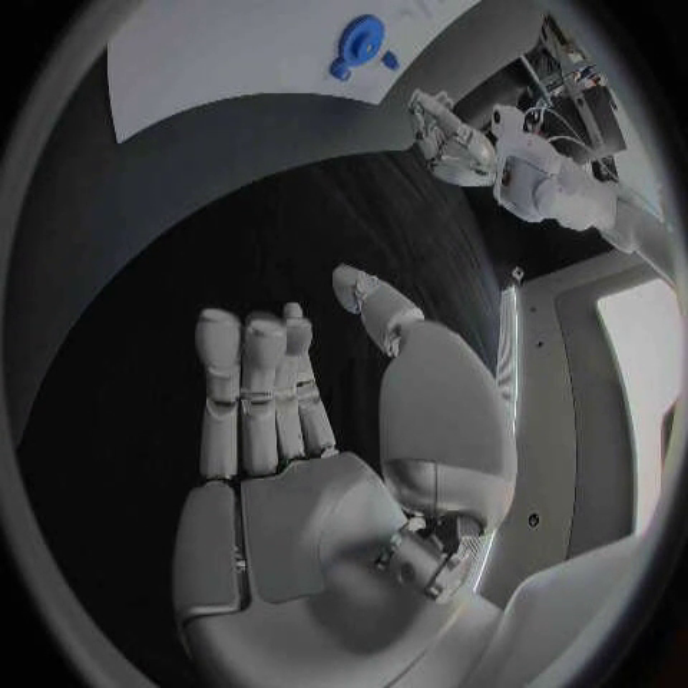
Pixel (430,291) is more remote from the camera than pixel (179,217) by 996 millimetres.
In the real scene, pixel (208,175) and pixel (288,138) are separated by 128 millimetres, point to point.
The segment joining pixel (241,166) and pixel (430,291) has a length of 1230 millimetres.
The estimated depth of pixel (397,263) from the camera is 1000 millimetres.
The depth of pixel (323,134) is 265 millimetres.
